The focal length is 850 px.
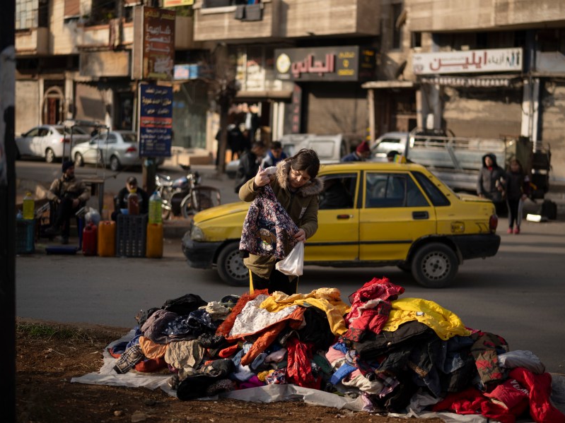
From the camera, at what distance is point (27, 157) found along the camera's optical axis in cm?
3609

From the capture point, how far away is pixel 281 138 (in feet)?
90.9

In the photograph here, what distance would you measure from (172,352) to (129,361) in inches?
13.5

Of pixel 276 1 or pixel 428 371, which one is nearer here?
pixel 428 371

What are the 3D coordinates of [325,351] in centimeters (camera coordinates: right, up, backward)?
(31, -100, -605)

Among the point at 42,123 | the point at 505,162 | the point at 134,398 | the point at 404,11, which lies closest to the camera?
the point at 134,398

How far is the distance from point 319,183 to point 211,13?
108 ft

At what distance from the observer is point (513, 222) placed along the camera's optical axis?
17.7 m

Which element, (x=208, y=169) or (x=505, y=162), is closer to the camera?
(x=505, y=162)

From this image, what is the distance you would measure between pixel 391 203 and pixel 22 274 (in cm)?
501

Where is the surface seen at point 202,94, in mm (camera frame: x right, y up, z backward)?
(-3826, 5587, -40655)

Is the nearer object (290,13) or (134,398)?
(134,398)

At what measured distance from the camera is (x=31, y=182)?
76.2 ft

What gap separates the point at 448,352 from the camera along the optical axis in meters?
5.69

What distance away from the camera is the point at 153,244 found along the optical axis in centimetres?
1330

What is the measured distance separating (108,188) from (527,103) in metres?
14.1

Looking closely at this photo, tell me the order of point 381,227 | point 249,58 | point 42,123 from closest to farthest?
1. point 381,227
2. point 249,58
3. point 42,123

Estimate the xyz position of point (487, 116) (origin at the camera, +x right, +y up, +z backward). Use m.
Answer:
(7.21, 3.33, -29.86)

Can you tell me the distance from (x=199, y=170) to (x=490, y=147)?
14.4 m

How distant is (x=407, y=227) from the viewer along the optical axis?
36.3ft

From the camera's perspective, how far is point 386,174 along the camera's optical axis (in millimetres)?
11094

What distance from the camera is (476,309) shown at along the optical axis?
976 cm

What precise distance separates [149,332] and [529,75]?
2402cm
